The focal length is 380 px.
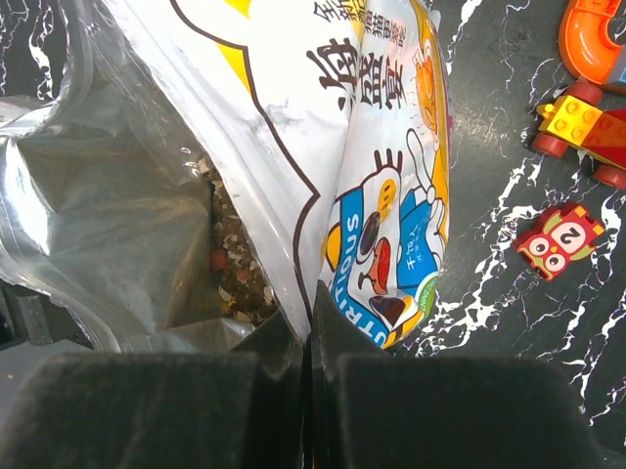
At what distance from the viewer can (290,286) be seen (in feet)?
0.333

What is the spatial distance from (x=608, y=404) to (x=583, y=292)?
139mm

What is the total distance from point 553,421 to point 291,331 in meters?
0.068

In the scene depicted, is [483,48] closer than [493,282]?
Yes

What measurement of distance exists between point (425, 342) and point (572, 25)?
330 mm

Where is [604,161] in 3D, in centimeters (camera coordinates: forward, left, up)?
(34.1, -26.2, 6.9)

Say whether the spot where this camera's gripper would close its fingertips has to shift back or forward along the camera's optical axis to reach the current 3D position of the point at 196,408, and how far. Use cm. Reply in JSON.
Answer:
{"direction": "back", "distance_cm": 11.9}

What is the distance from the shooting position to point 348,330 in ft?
0.308

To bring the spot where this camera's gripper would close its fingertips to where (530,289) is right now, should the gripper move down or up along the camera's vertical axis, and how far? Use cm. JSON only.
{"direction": "down", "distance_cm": 3.4}

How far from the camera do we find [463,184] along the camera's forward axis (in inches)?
14.92

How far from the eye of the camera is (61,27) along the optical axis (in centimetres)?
39.3

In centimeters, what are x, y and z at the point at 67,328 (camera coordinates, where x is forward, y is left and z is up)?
(24.4, 15.9, -5.8)

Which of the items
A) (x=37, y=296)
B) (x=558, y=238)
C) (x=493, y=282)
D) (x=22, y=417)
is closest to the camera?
(x=22, y=417)

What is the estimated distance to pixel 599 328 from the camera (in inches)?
15.66

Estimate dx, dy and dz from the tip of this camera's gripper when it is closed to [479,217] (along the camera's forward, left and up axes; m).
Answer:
(0.236, -0.169, 0.041)

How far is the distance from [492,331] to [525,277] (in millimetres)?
69

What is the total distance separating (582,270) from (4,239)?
0.466m

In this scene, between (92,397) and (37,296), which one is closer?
(92,397)

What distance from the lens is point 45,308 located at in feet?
0.772

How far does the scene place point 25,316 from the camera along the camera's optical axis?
235mm

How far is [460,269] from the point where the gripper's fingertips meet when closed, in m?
0.297

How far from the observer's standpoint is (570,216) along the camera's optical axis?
1.166 feet

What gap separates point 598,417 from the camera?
0.425 m

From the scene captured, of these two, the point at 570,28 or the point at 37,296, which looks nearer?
the point at 37,296

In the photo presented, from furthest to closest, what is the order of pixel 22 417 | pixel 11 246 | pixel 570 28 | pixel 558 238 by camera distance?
pixel 558 238
pixel 570 28
pixel 11 246
pixel 22 417

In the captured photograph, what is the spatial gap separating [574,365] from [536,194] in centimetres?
19.7

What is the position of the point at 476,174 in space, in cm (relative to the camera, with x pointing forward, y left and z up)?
(37.5, -16.0, 6.3)
